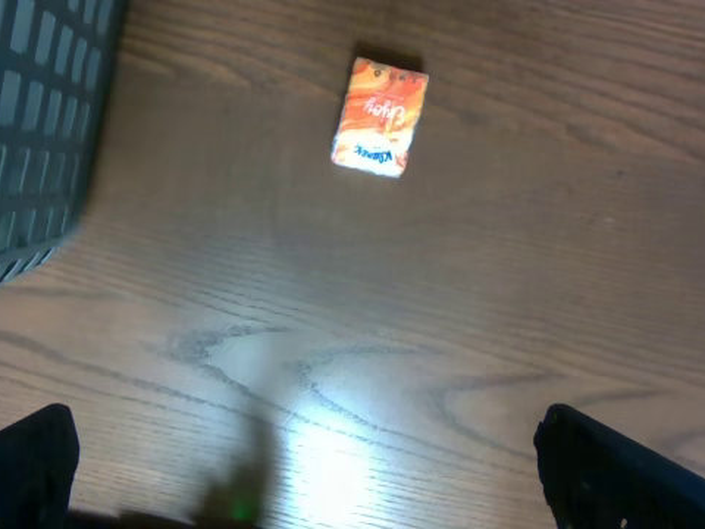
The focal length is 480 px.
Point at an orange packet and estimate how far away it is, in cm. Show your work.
Position in the image: (384, 97)
Endpoints: (366, 170), (392, 68)
Size in pixels = √((392 - 366)² + (170 - 68)²) = 105 px
Real size ≈ 7.3 cm
Distance from the camera = focal length × real size / size in pixels = 480 × 7.3 / 105 = 33.4 cm
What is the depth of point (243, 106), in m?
0.370
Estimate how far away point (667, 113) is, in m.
0.355
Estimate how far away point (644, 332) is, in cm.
37.9
